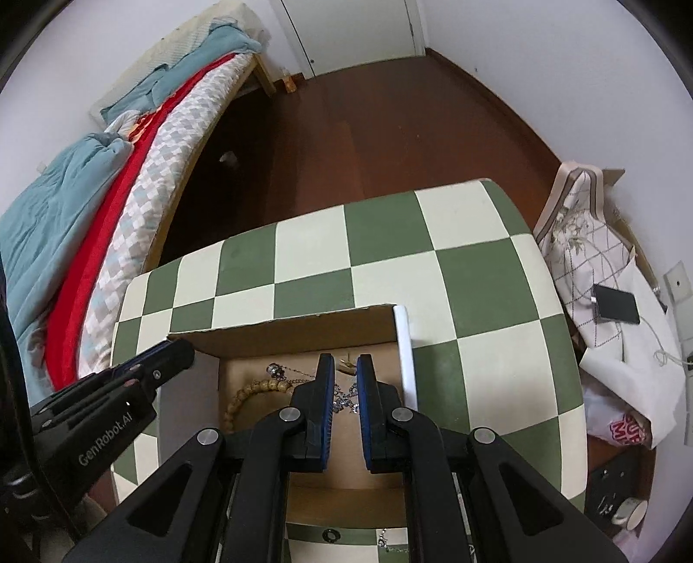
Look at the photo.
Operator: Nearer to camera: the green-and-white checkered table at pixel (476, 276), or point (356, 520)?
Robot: point (356, 520)
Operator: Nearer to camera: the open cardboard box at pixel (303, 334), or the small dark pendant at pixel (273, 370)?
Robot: open cardboard box
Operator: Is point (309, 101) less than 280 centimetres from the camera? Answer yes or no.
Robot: yes
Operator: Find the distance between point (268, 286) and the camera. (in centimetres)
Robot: 25.6
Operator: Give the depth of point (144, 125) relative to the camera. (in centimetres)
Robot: 89.7
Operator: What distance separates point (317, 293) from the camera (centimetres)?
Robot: 23.9
